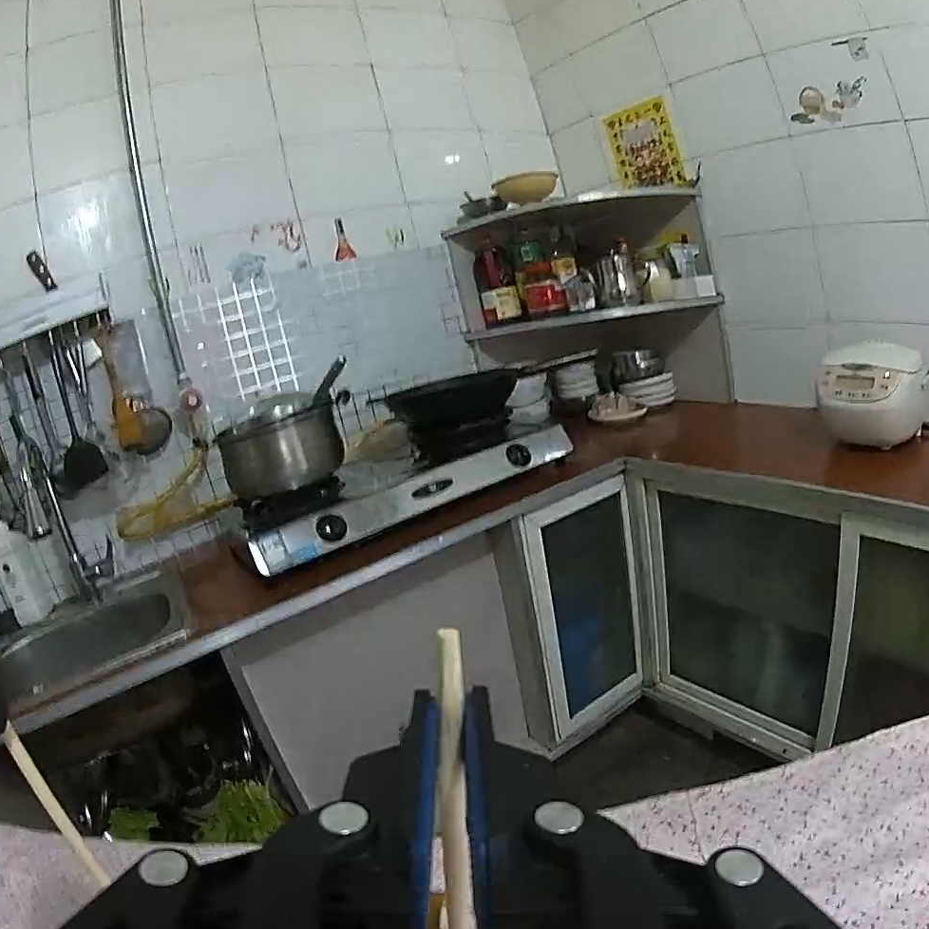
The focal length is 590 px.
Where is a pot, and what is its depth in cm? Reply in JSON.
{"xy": [289, 452], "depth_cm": 103.9}
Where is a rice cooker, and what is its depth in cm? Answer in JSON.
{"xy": [869, 388], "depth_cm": 86.5}
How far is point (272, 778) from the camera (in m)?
1.079
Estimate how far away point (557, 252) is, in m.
1.492
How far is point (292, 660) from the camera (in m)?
0.979
